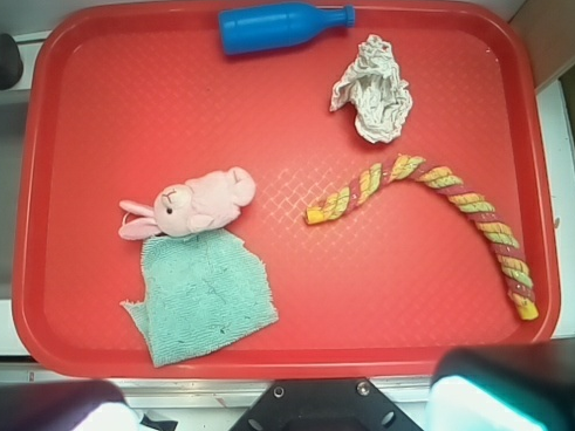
Tapping the pink plush bunny on its right edge sends it which way, toward the centre or away from the centre of the image? Answer: away from the centre
If columns are counted from the image's right edge, is the pink plush bunny's column number minus the blue bottle near (281, 27)'s negative or positive? Answer: positive
Discarding the one that sits higher in the picture, which of the pink plush bunny or the blue bottle near (281, 27) is kept? Answer: the pink plush bunny
If you covered the left half of this photo with your hand, would most of the red tray near (73, 303) still be visible? Answer: no
